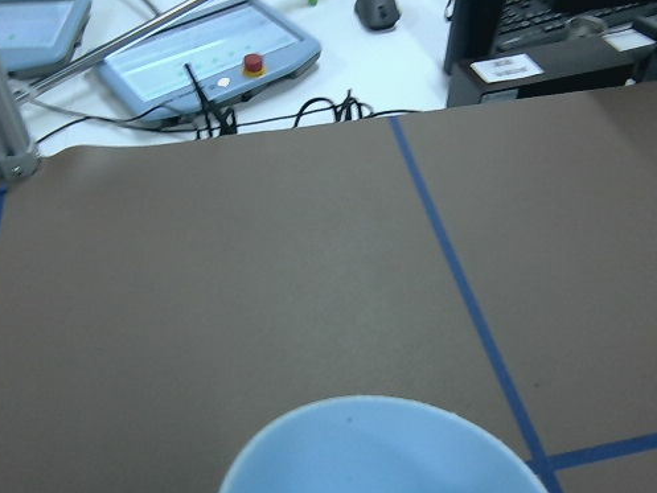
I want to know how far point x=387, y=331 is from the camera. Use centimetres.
around 47.6 cm
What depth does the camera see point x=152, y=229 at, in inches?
around 21.7 in
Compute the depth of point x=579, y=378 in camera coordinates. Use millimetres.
around 449 mm
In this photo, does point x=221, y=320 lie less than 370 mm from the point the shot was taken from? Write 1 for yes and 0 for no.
0
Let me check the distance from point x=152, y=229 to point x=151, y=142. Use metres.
around 0.290 m
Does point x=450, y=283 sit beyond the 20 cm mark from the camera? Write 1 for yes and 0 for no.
1
